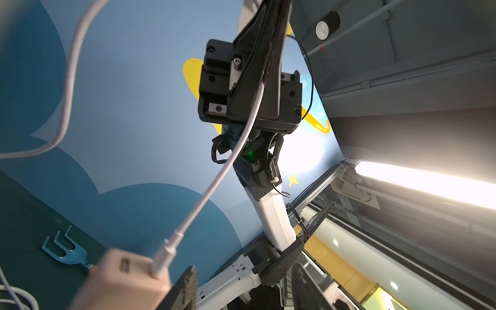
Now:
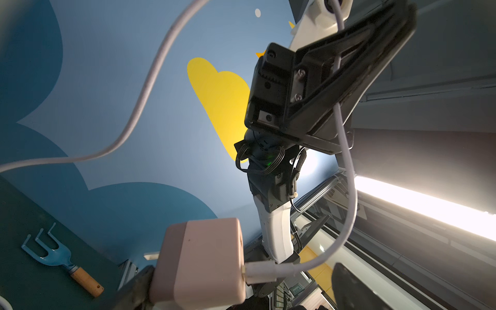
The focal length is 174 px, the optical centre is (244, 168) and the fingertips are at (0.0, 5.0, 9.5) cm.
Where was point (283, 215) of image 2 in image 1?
[273, 201]
